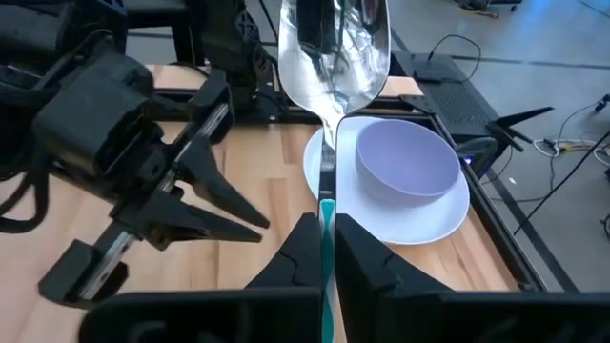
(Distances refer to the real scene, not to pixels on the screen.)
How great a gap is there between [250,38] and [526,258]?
0.487 meters

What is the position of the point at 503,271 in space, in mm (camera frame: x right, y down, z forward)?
(274, 133, 417)

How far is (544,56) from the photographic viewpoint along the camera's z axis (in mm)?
3221

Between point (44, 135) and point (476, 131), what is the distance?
3.318 ft

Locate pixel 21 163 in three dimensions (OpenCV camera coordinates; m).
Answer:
(-0.176, -0.007, 0.190)

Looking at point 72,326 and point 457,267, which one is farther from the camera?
point 457,267

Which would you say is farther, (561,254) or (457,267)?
(561,254)

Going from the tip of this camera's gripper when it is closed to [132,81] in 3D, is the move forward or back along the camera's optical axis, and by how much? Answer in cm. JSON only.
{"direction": "forward", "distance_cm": 6.7}

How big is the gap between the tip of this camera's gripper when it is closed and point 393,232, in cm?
33.6

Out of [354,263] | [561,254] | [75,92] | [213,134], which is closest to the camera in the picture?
[354,263]

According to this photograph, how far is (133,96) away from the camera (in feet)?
0.563

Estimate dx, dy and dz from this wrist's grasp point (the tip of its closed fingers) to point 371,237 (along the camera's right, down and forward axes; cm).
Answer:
(0.8, -0.1, -2.4)

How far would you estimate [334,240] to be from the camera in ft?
0.307

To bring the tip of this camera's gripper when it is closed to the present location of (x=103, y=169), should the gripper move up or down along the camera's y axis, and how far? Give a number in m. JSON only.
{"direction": "up", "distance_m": 0.021}

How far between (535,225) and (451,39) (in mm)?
2388

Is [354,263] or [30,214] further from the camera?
[30,214]

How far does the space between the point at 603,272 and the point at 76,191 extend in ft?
6.820

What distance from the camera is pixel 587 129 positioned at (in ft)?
7.706

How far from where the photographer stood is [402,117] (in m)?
0.602

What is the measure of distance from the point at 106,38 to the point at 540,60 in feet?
13.293

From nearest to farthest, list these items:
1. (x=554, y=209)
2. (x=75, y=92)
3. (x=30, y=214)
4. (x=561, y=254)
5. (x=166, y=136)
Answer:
(x=75, y=92), (x=30, y=214), (x=166, y=136), (x=561, y=254), (x=554, y=209)

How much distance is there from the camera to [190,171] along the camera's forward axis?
0.699 feet

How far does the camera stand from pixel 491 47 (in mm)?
3229

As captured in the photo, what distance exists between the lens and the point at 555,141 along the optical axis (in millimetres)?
2180

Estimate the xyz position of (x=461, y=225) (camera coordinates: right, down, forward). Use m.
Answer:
(0.239, 0.077, 0.460)

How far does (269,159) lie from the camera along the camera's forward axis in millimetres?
503

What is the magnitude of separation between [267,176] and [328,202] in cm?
38.3
